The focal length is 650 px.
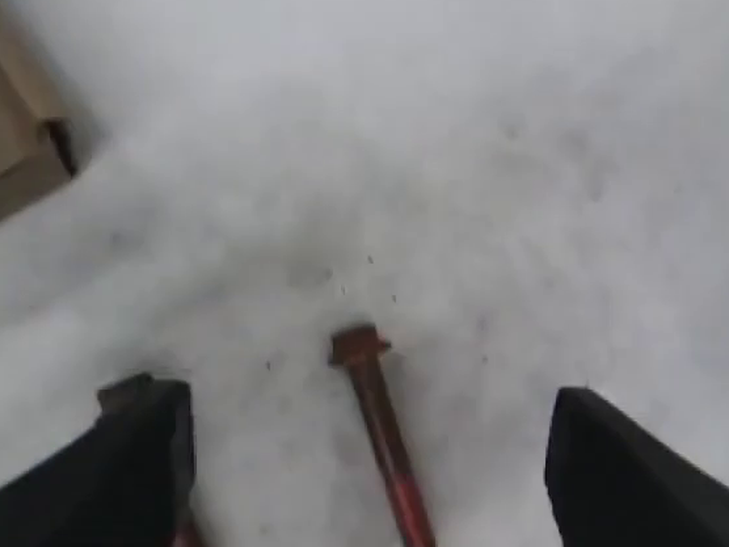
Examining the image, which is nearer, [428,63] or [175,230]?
[175,230]

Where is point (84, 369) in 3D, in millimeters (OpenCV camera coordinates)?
(-84, 29, 196)

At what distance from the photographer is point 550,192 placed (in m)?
0.237

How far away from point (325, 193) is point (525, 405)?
9.9 cm

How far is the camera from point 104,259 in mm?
201

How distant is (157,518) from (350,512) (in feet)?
0.364

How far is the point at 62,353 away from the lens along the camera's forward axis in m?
0.195

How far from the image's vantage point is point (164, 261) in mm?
205

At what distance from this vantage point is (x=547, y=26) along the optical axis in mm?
249

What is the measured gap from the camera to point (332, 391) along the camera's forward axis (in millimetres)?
209

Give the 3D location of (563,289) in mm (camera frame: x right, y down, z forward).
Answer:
(71, 6, 231)

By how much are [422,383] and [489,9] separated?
14.3 centimetres

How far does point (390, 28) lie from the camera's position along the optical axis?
0.234 metres

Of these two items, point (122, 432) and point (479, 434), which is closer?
point (122, 432)

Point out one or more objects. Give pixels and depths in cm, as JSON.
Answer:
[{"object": "bolt", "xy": [384, 450], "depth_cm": 20.0}, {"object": "table", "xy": [535, 127], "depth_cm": 24.0}]

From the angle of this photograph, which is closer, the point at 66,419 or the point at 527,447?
the point at 66,419

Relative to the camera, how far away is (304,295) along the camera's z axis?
0.695 ft

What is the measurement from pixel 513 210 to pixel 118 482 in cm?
17.5
